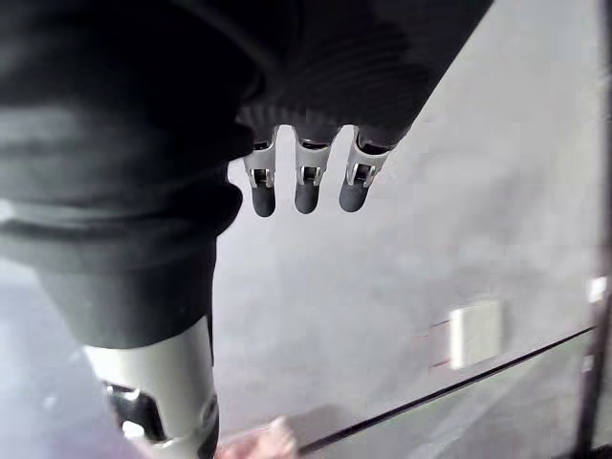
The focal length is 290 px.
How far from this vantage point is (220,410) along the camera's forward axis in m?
0.281

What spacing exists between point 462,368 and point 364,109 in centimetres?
46.3

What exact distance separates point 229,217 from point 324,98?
0.121 ft

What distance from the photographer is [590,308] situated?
0.546 m

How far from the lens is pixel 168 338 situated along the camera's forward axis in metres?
0.065

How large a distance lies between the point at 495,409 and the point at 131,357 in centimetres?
59.1

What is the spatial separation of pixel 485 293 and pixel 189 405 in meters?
0.458

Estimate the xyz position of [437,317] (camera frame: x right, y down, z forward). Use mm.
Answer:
(186, 102, 389)

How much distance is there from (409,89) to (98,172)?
71mm

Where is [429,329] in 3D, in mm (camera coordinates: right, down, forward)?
(175, 116, 387)

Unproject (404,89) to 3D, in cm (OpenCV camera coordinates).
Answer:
(2.6, -3.8, 7.3)

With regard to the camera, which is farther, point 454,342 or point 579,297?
point 579,297

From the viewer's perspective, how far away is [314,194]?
164 millimetres

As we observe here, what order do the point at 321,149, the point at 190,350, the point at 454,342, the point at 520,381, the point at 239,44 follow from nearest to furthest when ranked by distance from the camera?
the point at 239,44, the point at 190,350, the point at 321,149, the point at 454,342, the point at 520,381

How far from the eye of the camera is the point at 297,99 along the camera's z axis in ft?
0.228

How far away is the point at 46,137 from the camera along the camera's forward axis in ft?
0.129

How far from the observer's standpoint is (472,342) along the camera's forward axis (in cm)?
42.2

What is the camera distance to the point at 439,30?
5.9 centimetres

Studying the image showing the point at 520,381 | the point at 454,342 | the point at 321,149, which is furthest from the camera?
the point at 520,381

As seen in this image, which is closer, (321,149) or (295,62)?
(295,62)

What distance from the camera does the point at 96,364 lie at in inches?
2.50

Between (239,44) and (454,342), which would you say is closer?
(239,44)

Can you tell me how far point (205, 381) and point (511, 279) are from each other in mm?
504
